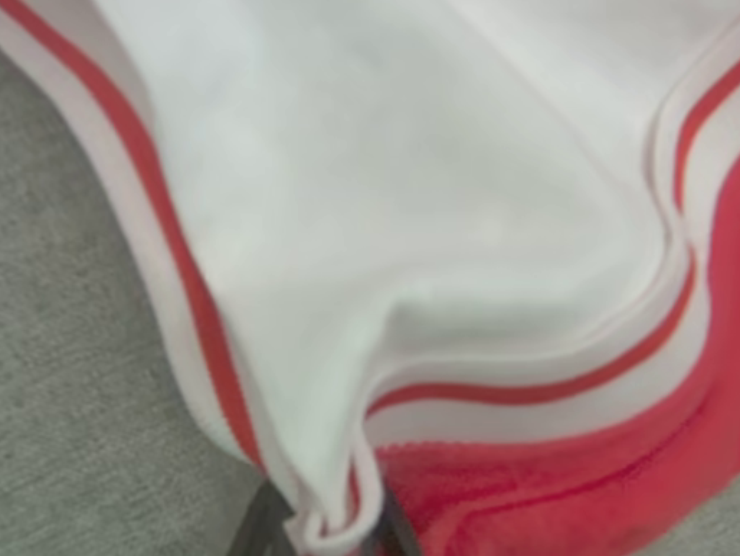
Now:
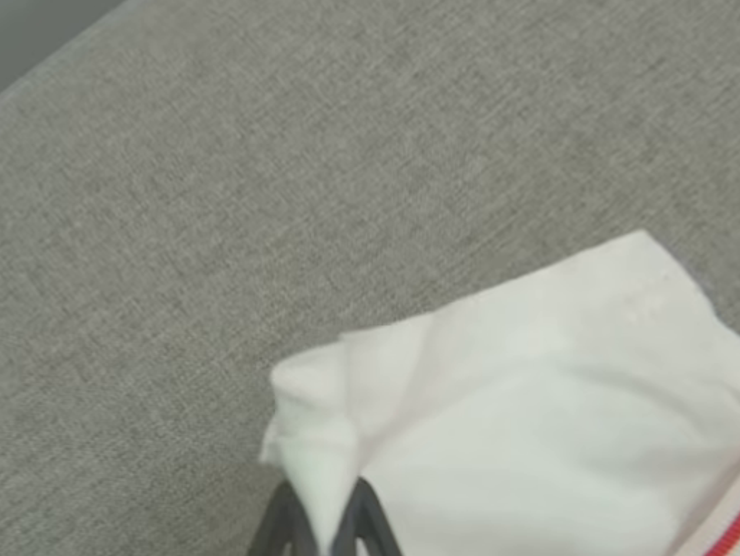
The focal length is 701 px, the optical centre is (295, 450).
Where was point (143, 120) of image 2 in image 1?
out of view
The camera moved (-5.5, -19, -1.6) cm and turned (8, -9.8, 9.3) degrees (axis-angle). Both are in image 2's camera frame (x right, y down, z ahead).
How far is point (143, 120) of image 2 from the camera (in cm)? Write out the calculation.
Match in image 1: out of view, so can't triangulate
Depth ~ 18.1 cm
